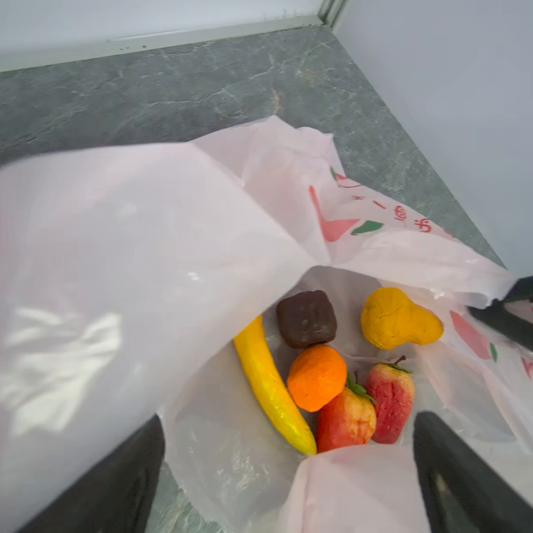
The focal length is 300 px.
To get to the pear at pixel x=397, y=323 in this view, which way must the orange at pixel x=316, y=377 slide, left or right? right
Considering the gripper fingers open to 2 cm, is the orange at pixel x=316, y=377 too wide to fit between them? yes
